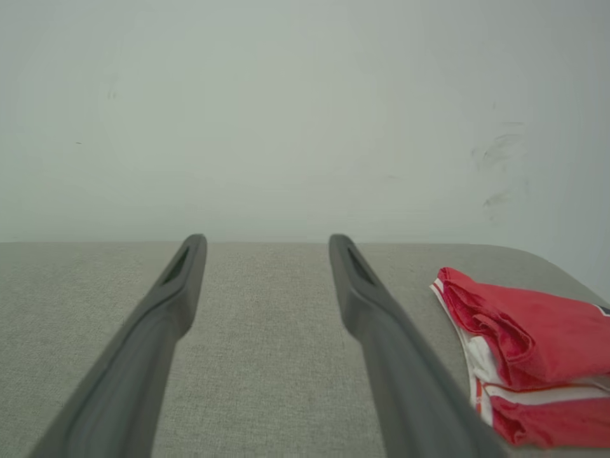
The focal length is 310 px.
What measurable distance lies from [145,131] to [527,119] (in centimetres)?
72.3

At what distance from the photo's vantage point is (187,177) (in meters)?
0.64

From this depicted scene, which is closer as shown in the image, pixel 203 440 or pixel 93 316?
pixel 203 440

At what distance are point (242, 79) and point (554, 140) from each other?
0.58 meters

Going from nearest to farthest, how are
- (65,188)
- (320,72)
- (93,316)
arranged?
(93,316), (320,72), (65,188)

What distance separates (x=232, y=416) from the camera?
0.746 ft

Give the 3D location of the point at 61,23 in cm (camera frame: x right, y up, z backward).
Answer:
(-47.0, 40.1, -52.7)

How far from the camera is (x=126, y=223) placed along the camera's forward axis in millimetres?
682

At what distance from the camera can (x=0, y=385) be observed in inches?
9.14

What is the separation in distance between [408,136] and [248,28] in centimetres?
35.0

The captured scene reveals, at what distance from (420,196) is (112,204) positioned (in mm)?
669

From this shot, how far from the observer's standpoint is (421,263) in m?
0.45

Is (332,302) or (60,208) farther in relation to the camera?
(60,208)

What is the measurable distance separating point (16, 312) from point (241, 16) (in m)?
0.57

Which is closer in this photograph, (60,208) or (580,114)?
(580,114)

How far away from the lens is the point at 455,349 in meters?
0.30

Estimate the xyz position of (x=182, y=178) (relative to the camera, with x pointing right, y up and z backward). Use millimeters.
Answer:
(-264, 110, -639)

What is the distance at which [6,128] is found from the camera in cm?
60.3

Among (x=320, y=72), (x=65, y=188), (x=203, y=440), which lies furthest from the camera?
(x=65, y=188)

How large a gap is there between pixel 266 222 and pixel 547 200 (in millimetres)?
551

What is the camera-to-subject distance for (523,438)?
0.22 meters

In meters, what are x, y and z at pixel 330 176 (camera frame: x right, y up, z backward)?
(0.050, 0.106, -0.634)

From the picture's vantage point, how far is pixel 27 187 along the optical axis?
0.66 m
